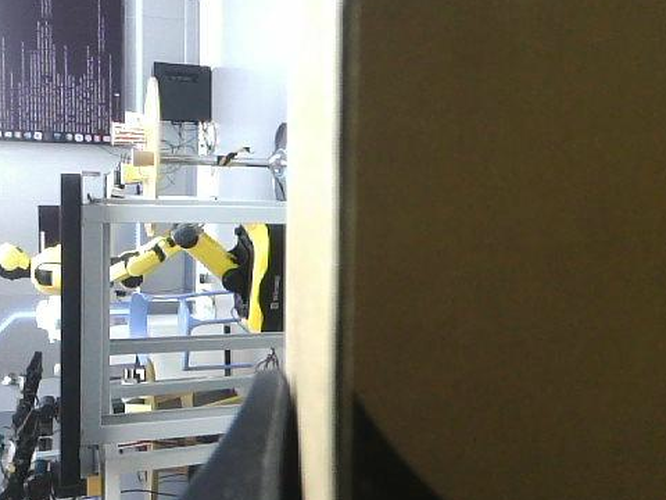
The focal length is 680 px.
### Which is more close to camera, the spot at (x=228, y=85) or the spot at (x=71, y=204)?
From the camera's viewpoint, the closer of the spot at (x=228, y=85) and the spot at (x=71, y=204) is the spot at (x=71, y=204).

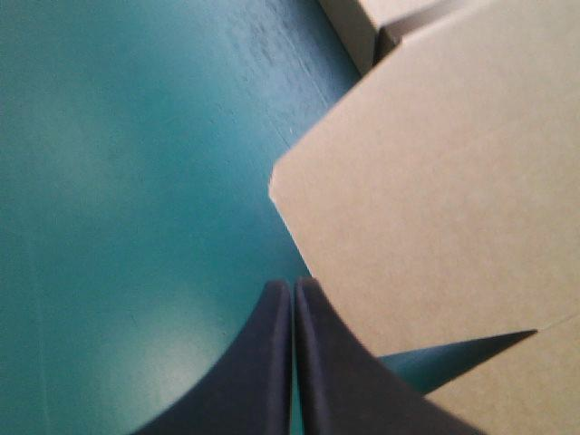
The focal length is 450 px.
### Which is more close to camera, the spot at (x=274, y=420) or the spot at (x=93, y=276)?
From the camera's viewpoint, the closer of the spot at (x=274, y=420) and the spot at (x=93, y=276) is the spot at (x=274, y=420).

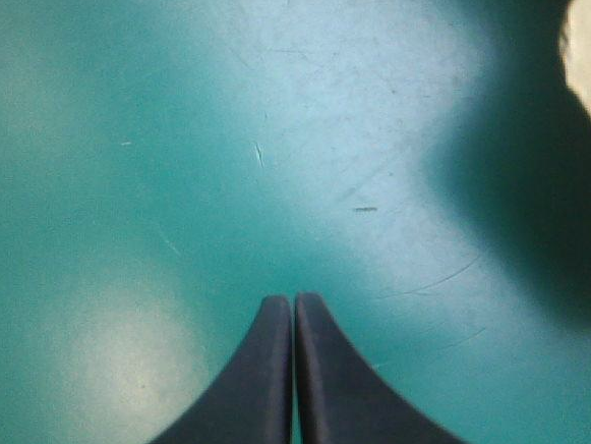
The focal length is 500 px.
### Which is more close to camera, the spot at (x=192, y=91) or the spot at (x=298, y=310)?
From the camera's viewpoint, the closer of the spot at (x=192, y=91) and the spot at (x=298, y=310) is the spot at (x=298, y=310).

